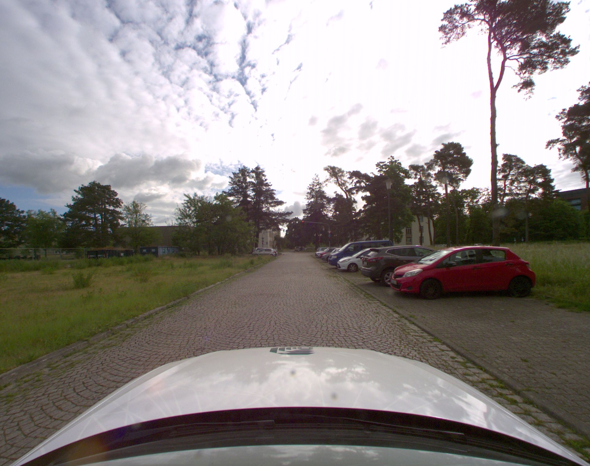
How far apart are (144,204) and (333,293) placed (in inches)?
2870

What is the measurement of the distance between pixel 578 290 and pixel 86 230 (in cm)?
7336

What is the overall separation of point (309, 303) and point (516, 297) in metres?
5.89

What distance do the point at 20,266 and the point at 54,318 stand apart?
19.0 metres

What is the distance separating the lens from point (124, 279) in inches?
534

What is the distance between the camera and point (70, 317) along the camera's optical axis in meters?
5.63

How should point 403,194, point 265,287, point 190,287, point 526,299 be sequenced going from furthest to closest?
point 403,194 > point 265,287 > point 190,287 > point 526,299

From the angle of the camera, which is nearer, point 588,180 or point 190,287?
point 190,287

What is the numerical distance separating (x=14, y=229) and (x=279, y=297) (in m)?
92.5

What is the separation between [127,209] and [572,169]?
84.8 meters

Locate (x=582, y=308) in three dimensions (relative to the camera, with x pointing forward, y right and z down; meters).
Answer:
(6.12, 6.53, 1.70)

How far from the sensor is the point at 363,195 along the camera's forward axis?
42.6 meters

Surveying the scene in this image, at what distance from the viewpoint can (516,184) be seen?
202ft

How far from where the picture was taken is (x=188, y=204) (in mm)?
39900

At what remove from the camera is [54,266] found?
62.9ft

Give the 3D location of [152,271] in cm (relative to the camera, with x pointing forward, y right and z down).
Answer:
(1576, -870, 232)

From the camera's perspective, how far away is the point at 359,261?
55.0ft

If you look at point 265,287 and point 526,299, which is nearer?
point 526,299

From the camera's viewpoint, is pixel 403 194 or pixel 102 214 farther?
pixel 102 214

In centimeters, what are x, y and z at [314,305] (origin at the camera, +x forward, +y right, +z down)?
(683, 50, 187)

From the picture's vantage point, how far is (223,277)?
13.4m

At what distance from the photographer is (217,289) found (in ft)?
33.3

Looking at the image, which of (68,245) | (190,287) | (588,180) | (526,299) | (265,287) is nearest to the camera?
(526,299)
